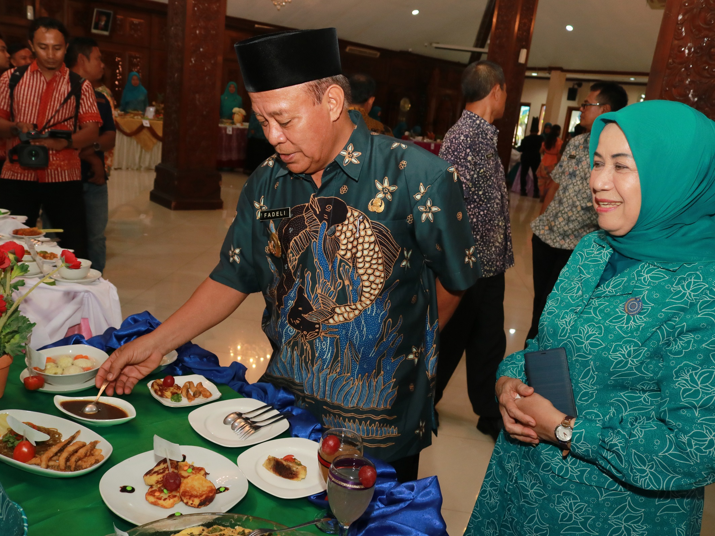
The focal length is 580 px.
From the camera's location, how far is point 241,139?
10919 millimetres

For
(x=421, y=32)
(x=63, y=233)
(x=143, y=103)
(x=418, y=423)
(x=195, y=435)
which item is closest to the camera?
(x=195, y=435)

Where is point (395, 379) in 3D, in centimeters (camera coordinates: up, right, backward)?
(-27, 9, -141)

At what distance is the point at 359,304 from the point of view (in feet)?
4.50

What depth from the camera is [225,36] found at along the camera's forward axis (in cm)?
1263

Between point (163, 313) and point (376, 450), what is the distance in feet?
9.25

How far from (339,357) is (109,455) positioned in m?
0.53

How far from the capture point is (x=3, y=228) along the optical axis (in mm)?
2944

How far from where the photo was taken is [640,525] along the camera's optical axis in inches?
45.3

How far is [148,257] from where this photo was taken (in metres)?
5.13

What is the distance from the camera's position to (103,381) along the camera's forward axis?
1374 millimetres

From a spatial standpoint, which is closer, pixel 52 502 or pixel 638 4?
pixel 52 502

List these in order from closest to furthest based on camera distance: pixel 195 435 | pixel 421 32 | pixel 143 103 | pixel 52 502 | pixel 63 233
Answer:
pixel 52 502 < pixel 195 435 < pixel 63 233 < pixel 143 103 < pixel 421 32

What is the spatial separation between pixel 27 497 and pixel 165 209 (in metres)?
6.47

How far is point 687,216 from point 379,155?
26.5 inches

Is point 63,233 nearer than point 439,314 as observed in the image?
No

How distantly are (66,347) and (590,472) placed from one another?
1.31m

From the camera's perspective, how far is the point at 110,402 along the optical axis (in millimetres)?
1315

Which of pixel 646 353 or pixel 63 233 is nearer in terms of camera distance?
pixel 646 353

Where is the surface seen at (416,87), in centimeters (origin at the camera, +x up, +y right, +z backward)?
(522, 170, -1682)

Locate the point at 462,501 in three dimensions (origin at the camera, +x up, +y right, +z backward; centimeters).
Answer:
(-96, 43, -240)

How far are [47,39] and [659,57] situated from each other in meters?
3.02

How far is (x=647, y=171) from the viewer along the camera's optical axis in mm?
1075
